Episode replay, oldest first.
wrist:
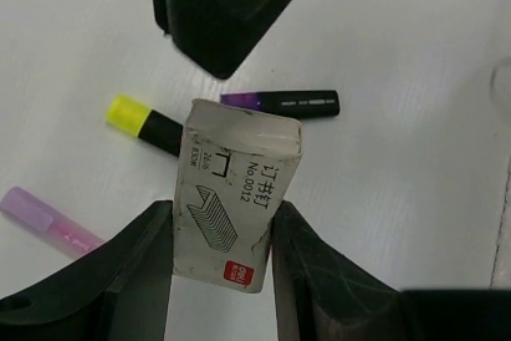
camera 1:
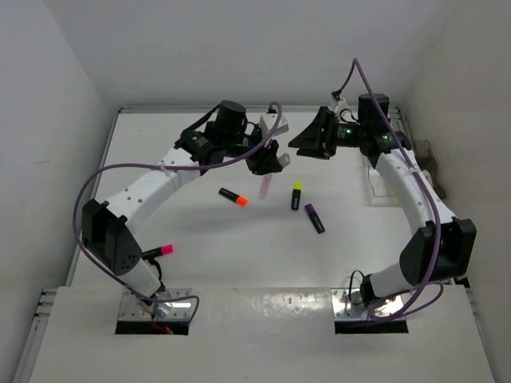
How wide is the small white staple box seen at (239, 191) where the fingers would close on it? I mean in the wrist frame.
27 mm.
